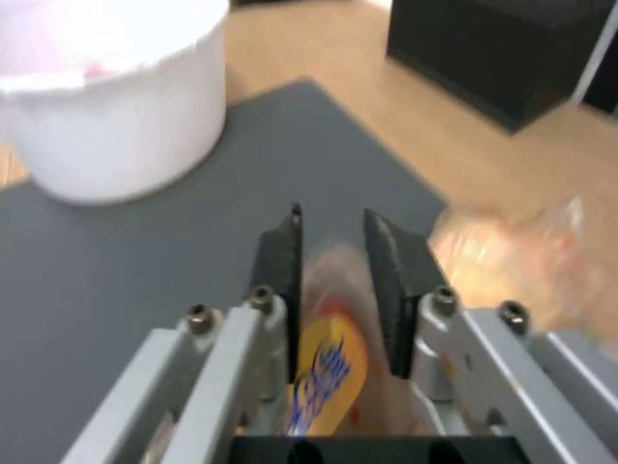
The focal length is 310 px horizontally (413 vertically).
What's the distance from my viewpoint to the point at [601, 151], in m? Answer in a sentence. The point at [601, 151] sits about 0.292 metres away.
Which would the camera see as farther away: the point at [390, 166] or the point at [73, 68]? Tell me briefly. the point at [73, 68]
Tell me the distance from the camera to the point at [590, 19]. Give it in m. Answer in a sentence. It's about 0.311 metres away.
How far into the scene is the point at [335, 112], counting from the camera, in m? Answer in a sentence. I'd estimate 0.336 metres.
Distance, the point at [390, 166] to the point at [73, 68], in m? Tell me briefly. About 0.350 metres.
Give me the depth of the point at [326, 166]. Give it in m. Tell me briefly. 0.284 metres.
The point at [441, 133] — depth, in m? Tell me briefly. Approximately 0.312 metres.
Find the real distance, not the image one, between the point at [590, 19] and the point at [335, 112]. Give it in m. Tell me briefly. Just about 0.261 metres.
